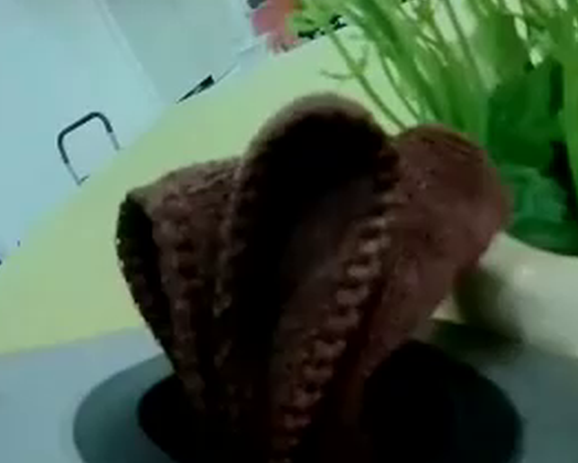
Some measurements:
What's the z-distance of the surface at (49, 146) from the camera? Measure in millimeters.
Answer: 2369 mm
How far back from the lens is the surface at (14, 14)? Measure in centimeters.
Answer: 195.8 cm
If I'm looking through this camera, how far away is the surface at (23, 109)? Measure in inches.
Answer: 84.4 in
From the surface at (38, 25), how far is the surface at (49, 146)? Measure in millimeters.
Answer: 1124 mm
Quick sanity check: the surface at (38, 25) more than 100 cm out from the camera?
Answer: yes
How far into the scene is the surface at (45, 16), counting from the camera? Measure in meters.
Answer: 2.226 m
